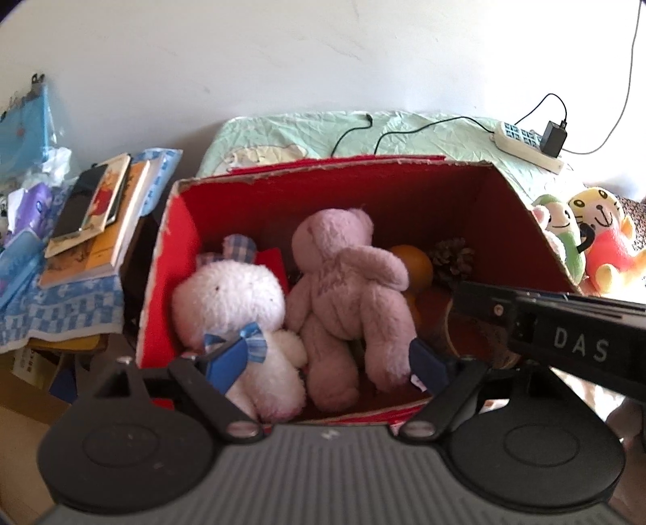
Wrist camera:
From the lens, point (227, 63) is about 0.448 meters away.
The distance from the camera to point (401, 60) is 0.477 meters.
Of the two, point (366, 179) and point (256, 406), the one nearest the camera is point (256, 406).
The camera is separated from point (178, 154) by 0.511 meters.
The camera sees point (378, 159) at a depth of 0.242 meters.
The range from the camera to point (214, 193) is 0.232 meters.
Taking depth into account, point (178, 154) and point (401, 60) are 0.478 meters apart.
